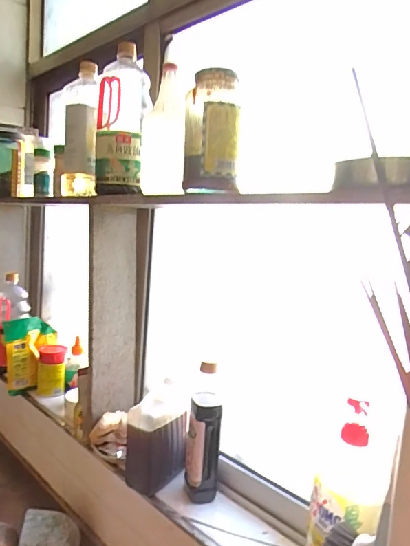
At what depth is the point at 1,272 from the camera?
4.265ft

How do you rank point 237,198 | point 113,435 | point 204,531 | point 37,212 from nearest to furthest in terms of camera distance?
point 237,198 < point 204,531 < point 113,435 < point 37,212

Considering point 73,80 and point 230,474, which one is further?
point 73,80

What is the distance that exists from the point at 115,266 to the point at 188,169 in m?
0.335

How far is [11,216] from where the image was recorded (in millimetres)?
1263

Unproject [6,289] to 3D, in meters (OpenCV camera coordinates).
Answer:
(-0.612, 0.050, 1.240)

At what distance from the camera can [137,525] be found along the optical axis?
75.7 cm

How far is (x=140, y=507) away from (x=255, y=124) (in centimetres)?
72.5

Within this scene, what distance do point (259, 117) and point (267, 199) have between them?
225mm

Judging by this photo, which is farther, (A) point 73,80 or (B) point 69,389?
(B) point 69,389

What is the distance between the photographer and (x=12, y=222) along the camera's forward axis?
4.179ft

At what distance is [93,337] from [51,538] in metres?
0.370

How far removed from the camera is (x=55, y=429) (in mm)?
1166

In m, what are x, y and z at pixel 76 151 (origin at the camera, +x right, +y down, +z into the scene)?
(-0.276, -0.260, 0.861)

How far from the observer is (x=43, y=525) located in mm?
755

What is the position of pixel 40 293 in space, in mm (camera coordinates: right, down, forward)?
(-557, 69, 1365)

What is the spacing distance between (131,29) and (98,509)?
1.039m

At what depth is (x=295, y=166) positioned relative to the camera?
0.754 metres

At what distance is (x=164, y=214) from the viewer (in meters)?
0.862

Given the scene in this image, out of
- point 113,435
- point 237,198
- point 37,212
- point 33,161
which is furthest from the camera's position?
point 37,212

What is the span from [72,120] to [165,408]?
59.1 cm

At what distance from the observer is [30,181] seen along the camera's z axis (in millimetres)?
1045

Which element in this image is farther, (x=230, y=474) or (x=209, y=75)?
(x=230, y=474)
